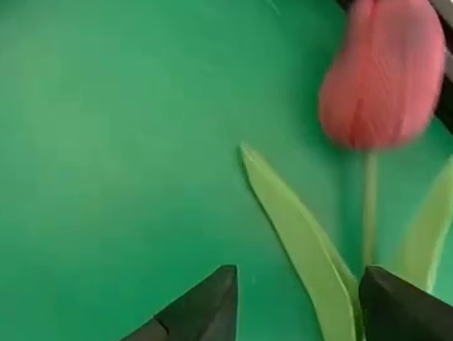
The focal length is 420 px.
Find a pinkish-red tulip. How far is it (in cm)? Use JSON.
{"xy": [381, 71], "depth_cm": 12.0}
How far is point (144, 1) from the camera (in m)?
0.133
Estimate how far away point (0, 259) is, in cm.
12.4
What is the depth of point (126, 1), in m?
0.132
